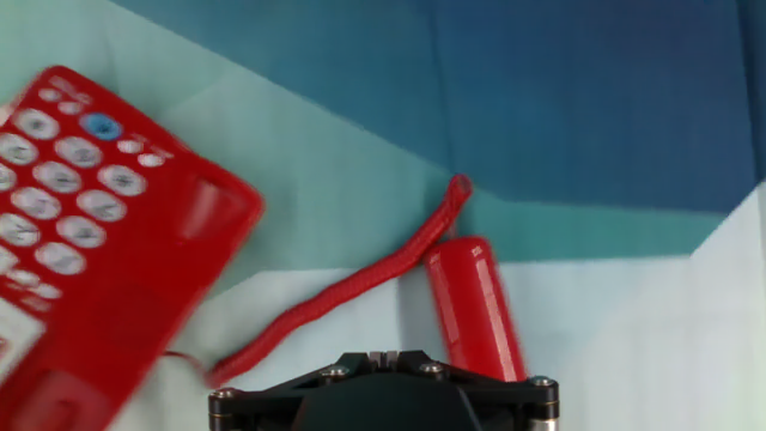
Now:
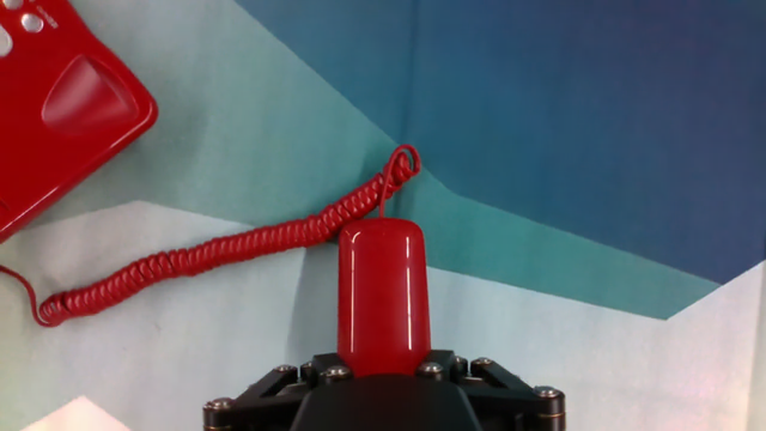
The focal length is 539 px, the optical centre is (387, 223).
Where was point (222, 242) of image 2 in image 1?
[333, 288]
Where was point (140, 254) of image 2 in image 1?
[273, 314]
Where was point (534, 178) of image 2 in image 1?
[563, 172]
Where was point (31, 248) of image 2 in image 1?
[188, 332]
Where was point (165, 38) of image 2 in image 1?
[245, 138]
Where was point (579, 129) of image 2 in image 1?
[590, 123]
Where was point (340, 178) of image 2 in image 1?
[411, 213]
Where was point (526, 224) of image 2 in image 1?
[565, 210]
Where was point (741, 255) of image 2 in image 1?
[738, 190]
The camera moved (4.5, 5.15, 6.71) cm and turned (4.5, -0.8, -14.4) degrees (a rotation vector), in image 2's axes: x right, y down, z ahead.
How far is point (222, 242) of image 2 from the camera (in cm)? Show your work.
In image 1: (333, 288)
Lens distortion: small
With the camera's turn undone = (333, 288) rotated by (-4.5, 0.8, 14.4) degrees = (320, 316)
Parallax in x = 320 - 222 = 98 px
Pixels from centre = 320 - 387 = -67 px
Depth = (focal length * move right - pixels from centre * move ahead) / parallax = (539 * 4.5 - (-67) * 6.71) / 98 = (2425.5 - (-449.57)) / 98 = 2875.07 / 98 = 29.3 cm
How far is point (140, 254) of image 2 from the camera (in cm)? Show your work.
In image 1: (273, 314)
Lens distortion: small
With the camera's turn undone = (273, 314) rotated by (-4.5, 0.8, 14.4) degrees = (255, 327)
Parallax in x = 255 - 140 = 115 px
Pixels from centre = 255 - 387 = -132 px
Depth = (focal length * move right - pixels from centre * move ahead) / parallax = (539 * 4.5 - (-132) * 6.71) / 115 = (2425.5 - (-885.72)) / 115 = 3311.22 / 115 = 28.8 cm
